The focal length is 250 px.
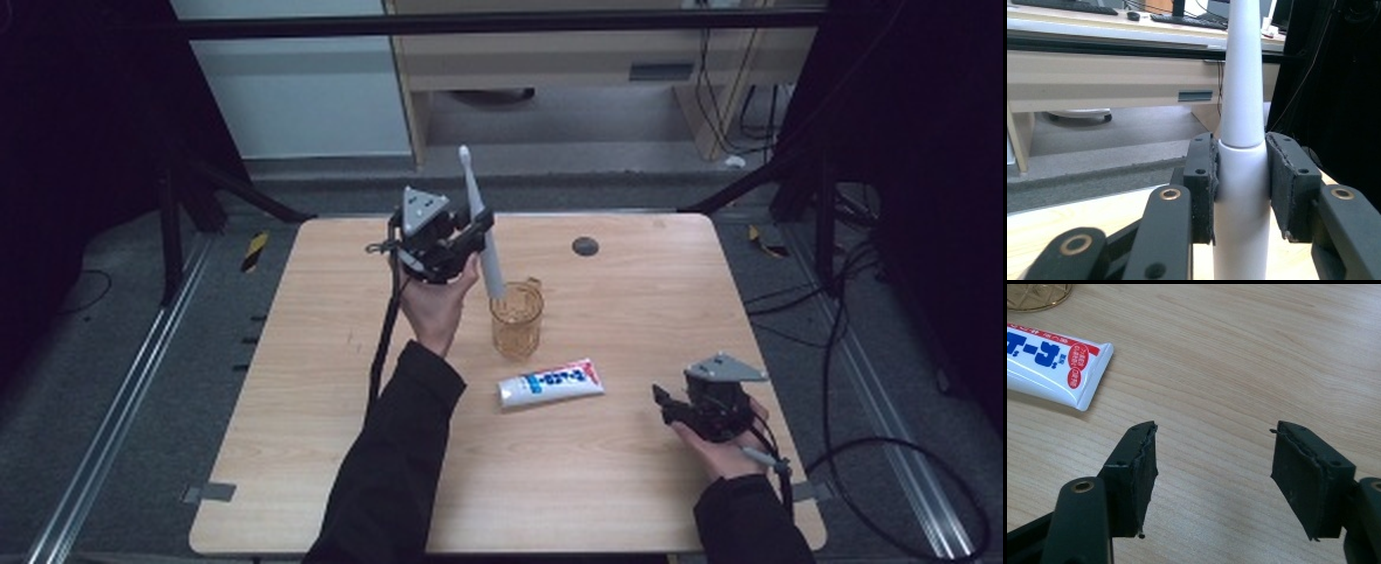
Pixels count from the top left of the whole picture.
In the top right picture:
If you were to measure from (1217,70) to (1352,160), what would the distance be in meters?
0.822

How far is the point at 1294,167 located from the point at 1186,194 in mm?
35

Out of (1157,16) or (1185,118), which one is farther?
(1185,118)

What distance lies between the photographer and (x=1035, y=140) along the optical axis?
58.54 inches

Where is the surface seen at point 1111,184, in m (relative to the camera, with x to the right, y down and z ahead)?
(-0.392, 0.216, 1.249)

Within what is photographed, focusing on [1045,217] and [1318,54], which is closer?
[1045,217]

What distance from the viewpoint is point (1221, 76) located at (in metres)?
1.443

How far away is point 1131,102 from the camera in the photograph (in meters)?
1.320

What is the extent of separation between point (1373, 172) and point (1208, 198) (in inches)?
46.80

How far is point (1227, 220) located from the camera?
95 millimetres

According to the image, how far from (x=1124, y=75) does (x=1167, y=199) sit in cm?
125.0

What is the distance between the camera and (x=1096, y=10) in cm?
114.8

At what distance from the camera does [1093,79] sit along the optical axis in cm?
119.2

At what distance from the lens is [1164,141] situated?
1637 millimetres

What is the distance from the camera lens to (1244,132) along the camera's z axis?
0.298 feet

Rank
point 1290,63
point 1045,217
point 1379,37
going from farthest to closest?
point 1290,63 → point 1379,37 → point 1045,217

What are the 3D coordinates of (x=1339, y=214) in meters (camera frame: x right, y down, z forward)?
(0.036, 0.018, 0.059)
